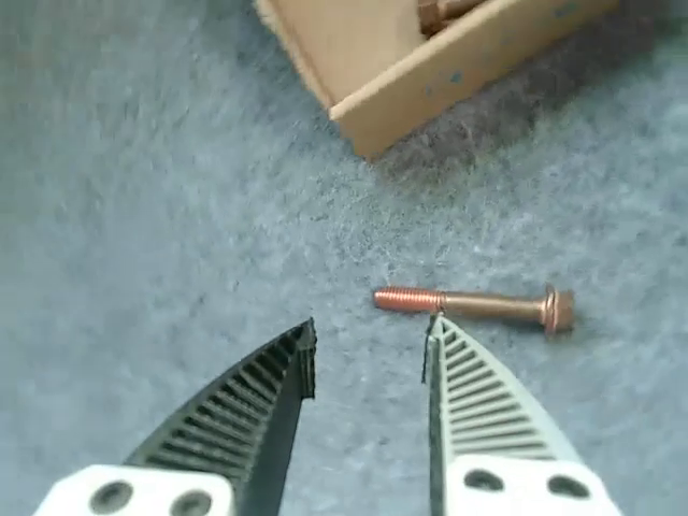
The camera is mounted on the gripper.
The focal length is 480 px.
1. please estimate depth for the surface at <617, 426>
I need it in mm. Reply in plain English.
Roughly 174mm.
2. How much distance separates the camera from the surface at <102, 382> in mm? Reply in plain English.
Close to 251mm.
3. The surface at <23, 284> closer than the surface at <382, 468>?
no
4. How far is the surface at <353, 47> located from the surface at <19, 493> in mm? Reply in plain English.
approx 292mm
5. The surface at <353, 47> — depth in mm? Reply in plain English.
220mm or so.
6. In the actual world, the surface at <102, 382> is how far from the surface at <355, 212> in mm? Reply in plain English.
roughly 158mm
7. Could you estimate how far the surface at <355, 212> is from the camera in mm? Reply in plain English.
Close to 214mm.
8. The surface at <19, 493> is how far from the camera in mm? Reply in plain English.
265mm.
